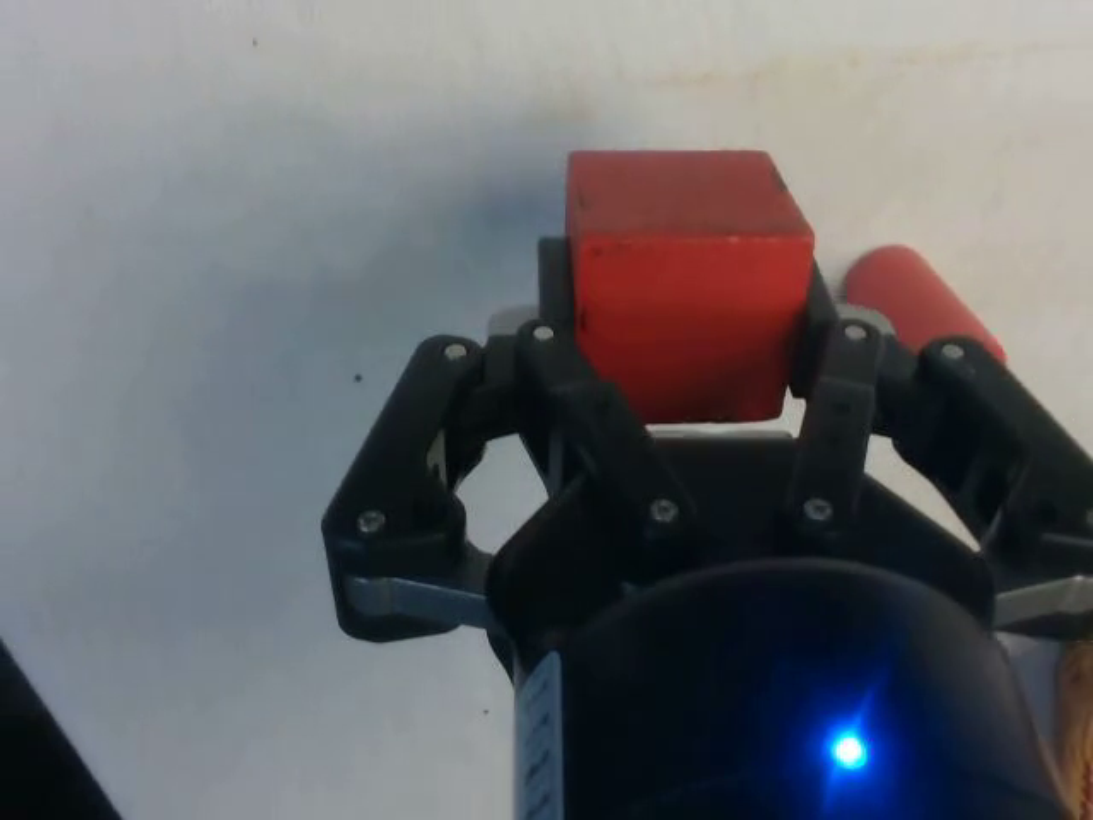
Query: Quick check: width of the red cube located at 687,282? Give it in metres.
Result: Roughly 0.050 m.
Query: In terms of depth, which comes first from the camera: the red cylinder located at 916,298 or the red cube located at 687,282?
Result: The red cube sits closer.
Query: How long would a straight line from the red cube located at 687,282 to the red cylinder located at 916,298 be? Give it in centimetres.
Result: Approximately 16.1 cm.
